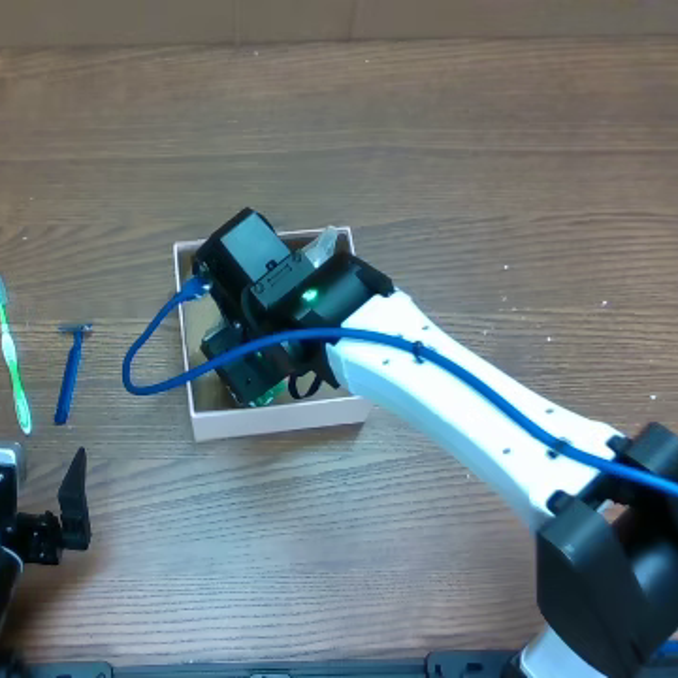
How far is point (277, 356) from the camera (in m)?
0.597
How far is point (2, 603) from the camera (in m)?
0.671
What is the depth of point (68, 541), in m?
0.744
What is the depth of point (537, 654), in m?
0.643
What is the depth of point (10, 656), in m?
0.693
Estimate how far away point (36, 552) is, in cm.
72.4
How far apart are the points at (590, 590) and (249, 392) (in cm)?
35.9
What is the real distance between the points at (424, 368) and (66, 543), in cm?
38.0
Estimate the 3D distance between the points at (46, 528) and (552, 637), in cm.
38.9
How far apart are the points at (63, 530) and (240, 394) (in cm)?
19.0
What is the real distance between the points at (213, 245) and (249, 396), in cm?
15.3
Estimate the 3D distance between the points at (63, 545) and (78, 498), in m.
0.065
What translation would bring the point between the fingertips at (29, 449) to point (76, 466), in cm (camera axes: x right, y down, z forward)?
5.0, 1.0, -3.8
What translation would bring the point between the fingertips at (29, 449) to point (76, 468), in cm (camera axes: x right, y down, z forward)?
5.1, 1.1, -4.1
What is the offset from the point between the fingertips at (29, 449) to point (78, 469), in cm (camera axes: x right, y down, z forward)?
5.2, 1.3, -4.0
